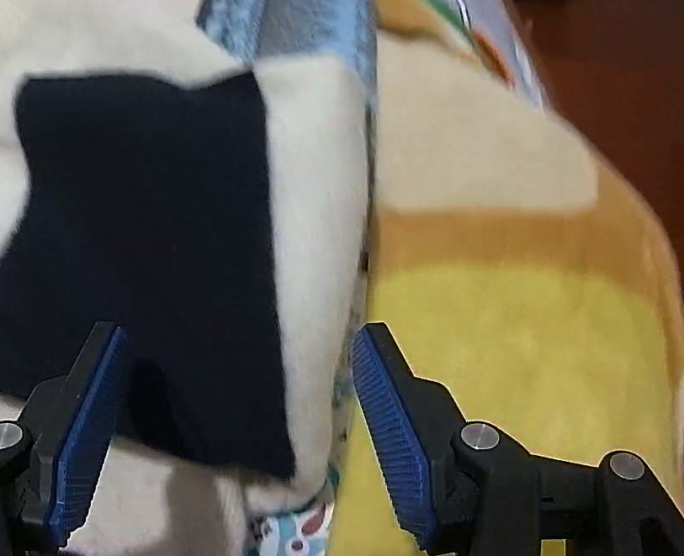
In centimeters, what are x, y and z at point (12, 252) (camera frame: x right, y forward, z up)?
(-10.8, 14.8, 0.6)

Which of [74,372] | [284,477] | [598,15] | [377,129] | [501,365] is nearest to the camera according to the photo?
[74,372]

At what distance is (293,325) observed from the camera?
14.7 centimetres

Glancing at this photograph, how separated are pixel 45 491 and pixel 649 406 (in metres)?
0.214

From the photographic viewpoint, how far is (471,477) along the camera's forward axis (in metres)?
0.078

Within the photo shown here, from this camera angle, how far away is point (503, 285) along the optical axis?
0.192 m

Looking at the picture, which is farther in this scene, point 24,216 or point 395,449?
point 24,216

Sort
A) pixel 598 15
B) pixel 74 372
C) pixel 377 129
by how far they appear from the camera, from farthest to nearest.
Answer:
pixel 598 15 > pixel 377 129 > pixel 74 372

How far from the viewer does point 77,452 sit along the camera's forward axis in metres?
0.074

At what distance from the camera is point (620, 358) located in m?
0.191

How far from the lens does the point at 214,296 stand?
0.479ft

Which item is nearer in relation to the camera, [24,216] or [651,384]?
[24,216]

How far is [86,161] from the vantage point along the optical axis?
15.8 centimetres

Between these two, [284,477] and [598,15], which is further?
[598,15]

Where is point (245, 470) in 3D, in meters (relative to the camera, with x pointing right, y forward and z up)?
(-0.026, 0.143, -0.057)

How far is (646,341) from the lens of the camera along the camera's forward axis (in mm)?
204

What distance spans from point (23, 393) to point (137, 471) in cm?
4.1

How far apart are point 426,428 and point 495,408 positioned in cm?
9.4

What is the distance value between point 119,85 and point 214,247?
0.081 metres

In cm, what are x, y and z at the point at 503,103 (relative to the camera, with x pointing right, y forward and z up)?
(7.5, 21.7, 7.5)

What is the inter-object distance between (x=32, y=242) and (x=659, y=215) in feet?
3.403

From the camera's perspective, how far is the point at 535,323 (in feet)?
0.612

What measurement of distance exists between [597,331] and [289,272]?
0.128m
